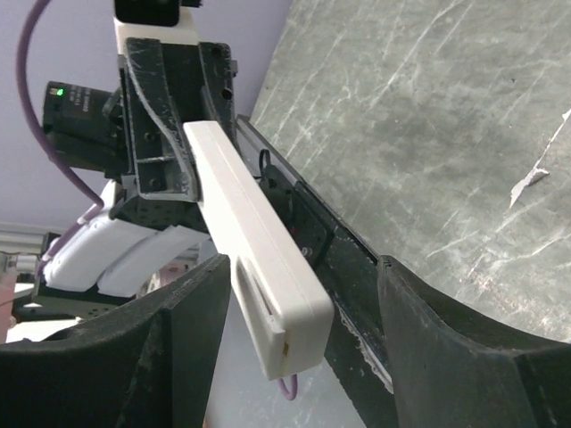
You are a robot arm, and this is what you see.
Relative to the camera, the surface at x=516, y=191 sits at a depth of 0.26 meters.
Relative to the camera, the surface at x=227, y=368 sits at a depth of 0.61 meters.
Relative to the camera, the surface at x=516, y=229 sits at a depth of 0.26 meters.
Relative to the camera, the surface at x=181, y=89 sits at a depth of 0.26 meters.
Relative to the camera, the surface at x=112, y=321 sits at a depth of 0.08 meters.
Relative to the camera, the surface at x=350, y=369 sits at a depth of 0.37 meters.
